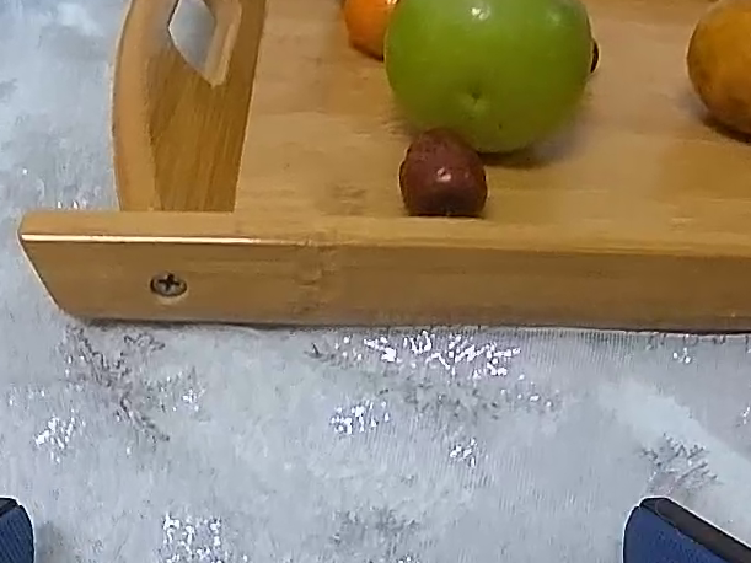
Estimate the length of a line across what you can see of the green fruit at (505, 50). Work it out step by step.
Actual span ≈ 5.6 cm
Edges: (395, 7), (586, 82)
Span in pixels = √((586 - 395)² + (82 - 7)²) = 205 px
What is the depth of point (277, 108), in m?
0.279
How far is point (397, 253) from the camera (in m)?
0.193
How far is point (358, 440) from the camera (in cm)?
18.4
